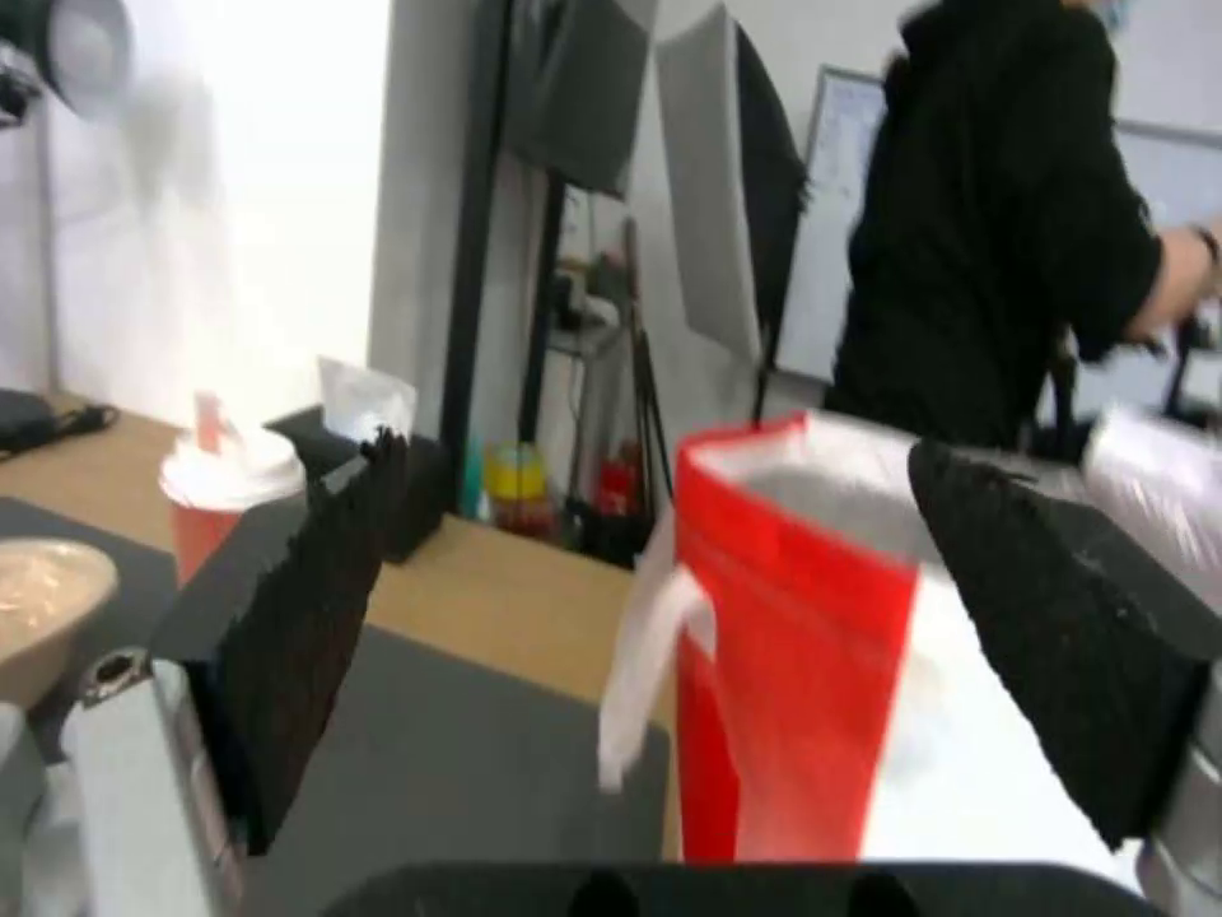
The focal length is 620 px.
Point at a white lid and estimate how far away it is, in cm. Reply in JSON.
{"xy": [256, 469], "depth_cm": 43.2}
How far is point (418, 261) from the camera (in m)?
0.988
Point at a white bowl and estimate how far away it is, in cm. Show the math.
Location: (57, 583)
Edges: (59, 541), (59, 678)
Size in the image = 678 - 541 = 137 px
Real size ≈ 10.6 cm
Distance from the camera = focal length × real size / size in the image = 620 × 10.6 / 137 = 48.0 cm
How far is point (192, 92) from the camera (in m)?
0.874
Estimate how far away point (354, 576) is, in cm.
10.5
